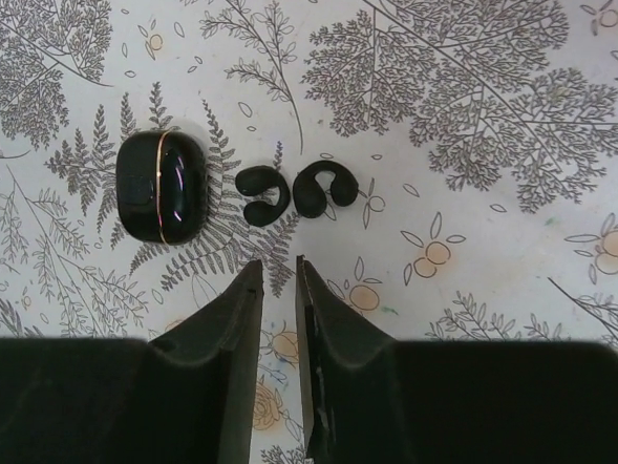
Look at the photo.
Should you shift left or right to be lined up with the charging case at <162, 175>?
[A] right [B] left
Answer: [B] left
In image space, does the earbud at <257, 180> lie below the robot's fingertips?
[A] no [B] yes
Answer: [A] no
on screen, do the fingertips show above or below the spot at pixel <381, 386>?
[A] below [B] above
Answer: [B] above
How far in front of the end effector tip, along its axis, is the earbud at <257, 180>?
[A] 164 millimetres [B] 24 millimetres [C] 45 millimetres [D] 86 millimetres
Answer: [C] 45 millimetres
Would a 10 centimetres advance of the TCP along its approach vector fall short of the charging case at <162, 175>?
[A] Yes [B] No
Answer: [B] No
